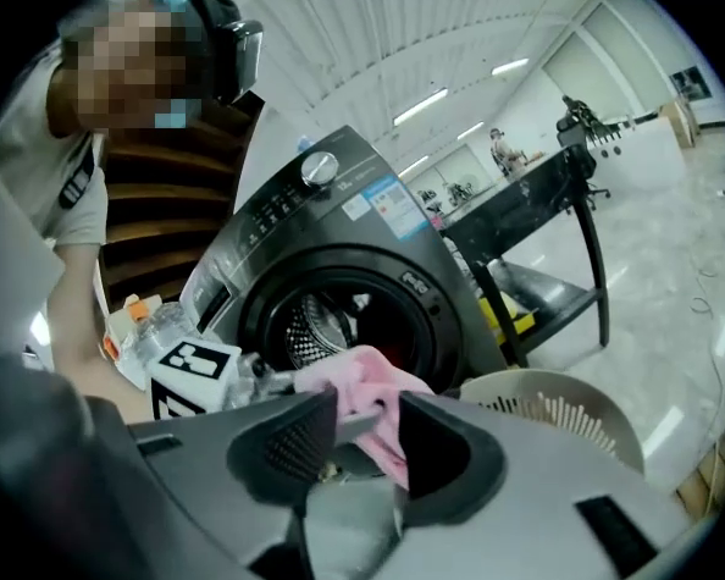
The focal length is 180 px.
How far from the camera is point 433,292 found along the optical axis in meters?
0.322

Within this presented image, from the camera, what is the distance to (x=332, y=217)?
0.298 m

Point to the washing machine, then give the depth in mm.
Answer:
[338, 228], 300 mm

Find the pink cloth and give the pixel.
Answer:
[357, 377]

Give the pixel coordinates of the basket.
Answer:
(560,413)

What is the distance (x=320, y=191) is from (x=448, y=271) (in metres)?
0.264

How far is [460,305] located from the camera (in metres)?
0.324

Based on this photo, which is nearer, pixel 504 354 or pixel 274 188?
pixel 274 188

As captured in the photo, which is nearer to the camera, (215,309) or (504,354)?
(215,309)

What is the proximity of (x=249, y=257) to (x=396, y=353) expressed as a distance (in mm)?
413

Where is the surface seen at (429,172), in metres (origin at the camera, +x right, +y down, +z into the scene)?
(1.734, -3.120, 4.287)

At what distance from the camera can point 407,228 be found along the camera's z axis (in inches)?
11.66

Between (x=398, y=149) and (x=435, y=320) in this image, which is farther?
(x=398, y=149)

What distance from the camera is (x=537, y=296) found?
61.9 centimetres

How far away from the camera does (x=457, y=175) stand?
4148 mm

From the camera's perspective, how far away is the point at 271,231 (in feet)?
1.008

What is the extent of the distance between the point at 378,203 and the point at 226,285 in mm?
341

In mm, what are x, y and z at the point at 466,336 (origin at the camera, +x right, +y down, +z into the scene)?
(212, 93, 336)

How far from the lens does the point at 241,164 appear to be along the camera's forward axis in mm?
1362

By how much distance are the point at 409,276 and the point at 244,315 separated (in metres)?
0.339

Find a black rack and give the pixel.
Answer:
(547, 192)
